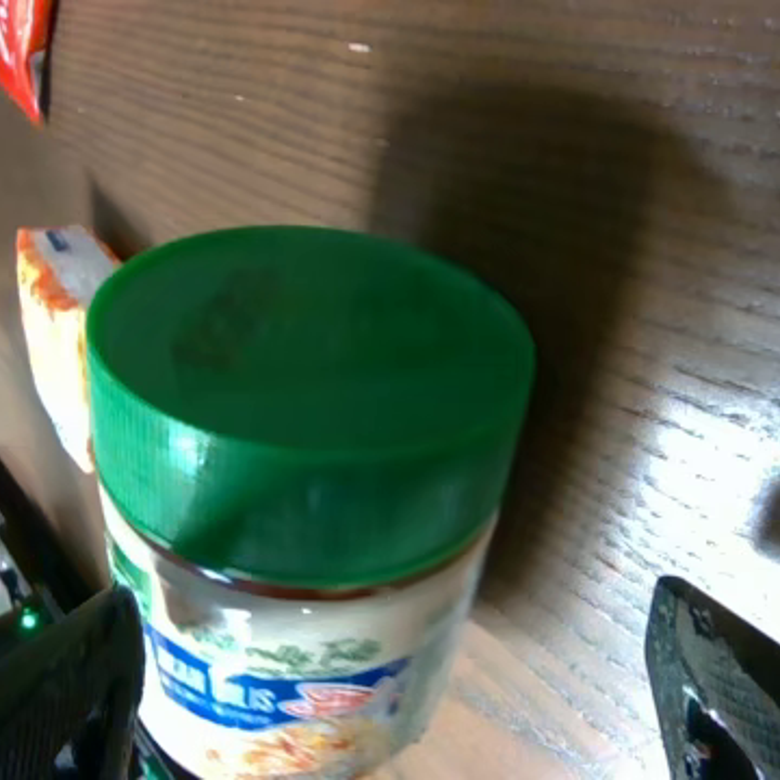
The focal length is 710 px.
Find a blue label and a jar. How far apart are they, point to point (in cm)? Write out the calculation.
Blue label: at (248, 703), depth ≈ 10.5 cm
Jar: at (343, 497), depth ≈ 8.6 cm
Difference in the image plane ≈ 3.8 cm
Depth difference = 10.5 - 8.6 = 1.9 cm
Distance = √(difference in the image plane² + depth difference²) = √(3.8² + 1.9²) = 4.2 cm
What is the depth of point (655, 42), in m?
0.090
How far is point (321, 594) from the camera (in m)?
0.094
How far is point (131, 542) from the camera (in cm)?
10.0
